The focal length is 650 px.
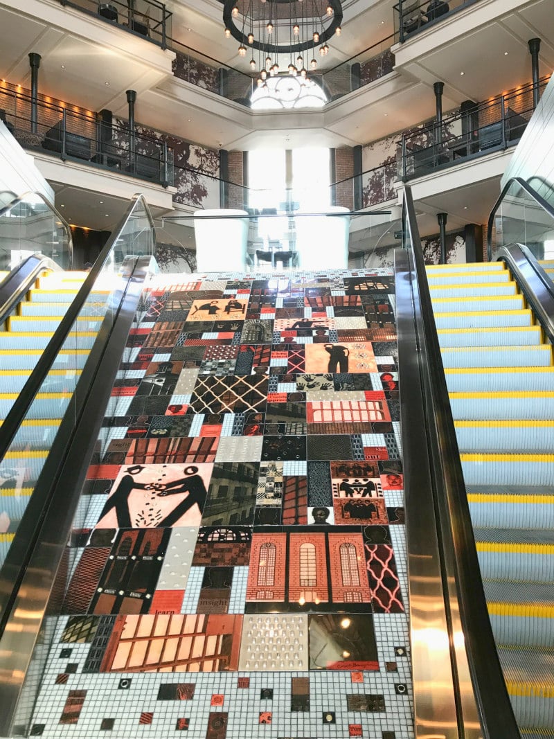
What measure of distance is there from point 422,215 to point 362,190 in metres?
3.39

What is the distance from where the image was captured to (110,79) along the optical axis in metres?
14.0

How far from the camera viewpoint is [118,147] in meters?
13.2

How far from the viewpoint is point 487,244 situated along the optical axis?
24.5ft

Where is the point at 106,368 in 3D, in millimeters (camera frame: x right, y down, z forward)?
(-1076, -9, 4086)

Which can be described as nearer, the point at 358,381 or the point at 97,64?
the point at 358,381

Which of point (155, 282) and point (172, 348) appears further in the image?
point (155, 282)

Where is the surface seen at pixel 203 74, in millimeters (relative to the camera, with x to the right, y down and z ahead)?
(-1929, -7788, 17109)

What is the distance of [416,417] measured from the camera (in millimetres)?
3385

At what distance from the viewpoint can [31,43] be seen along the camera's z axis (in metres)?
12.4

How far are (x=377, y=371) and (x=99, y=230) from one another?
1264 centimetres

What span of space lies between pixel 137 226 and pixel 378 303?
112 inches

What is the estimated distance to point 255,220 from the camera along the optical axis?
9.40 m

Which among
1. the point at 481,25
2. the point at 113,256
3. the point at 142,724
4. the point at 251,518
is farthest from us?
the point at 481,25

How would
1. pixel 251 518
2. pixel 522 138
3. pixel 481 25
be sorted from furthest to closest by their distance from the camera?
pixel 481 25 > pixel 522 138 > pixel 251 518

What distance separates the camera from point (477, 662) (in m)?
1.53

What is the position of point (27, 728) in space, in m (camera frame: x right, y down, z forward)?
(-0.84, 1.20, 2.17)

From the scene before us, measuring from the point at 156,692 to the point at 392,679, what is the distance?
2.77 feet

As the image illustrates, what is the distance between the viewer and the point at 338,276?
6.58 metres

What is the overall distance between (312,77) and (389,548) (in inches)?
651

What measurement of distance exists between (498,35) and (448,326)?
981 cm

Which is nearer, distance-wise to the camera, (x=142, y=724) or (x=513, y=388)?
(x=142, y=724)

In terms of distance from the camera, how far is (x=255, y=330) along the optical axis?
5227 mm
